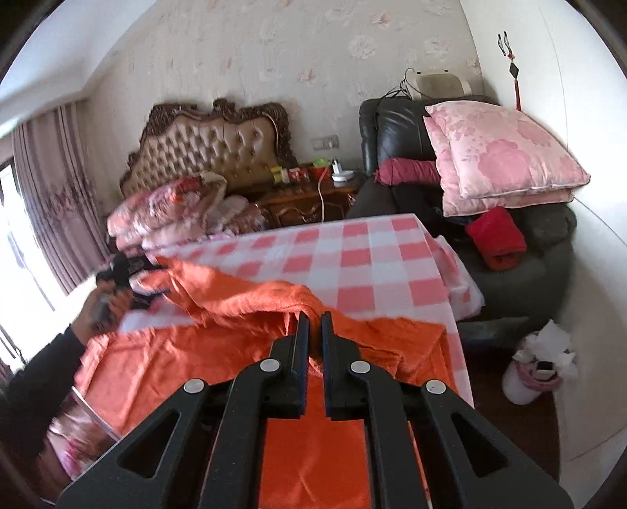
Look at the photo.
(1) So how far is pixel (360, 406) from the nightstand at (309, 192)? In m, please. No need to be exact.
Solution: 1.23 m
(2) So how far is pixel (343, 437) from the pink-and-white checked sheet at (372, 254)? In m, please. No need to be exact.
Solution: 0.32 m
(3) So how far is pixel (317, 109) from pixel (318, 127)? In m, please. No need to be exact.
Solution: 0.12 m
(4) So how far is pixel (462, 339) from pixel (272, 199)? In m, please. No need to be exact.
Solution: 1.12 m
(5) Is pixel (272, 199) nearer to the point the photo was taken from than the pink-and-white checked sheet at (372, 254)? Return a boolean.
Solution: false
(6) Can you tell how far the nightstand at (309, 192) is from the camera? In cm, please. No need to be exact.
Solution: 122 cm
